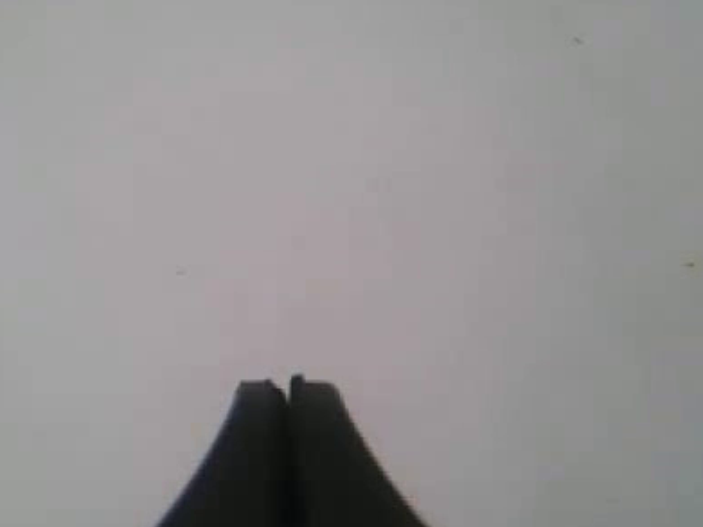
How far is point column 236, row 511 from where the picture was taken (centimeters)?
8.5 cm
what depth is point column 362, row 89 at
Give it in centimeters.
38.5 cm
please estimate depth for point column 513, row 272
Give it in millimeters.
295 mm
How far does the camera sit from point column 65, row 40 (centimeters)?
45.6 cm
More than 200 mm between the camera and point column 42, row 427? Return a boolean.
true
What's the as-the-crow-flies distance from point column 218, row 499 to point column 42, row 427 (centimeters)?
20.5 cm
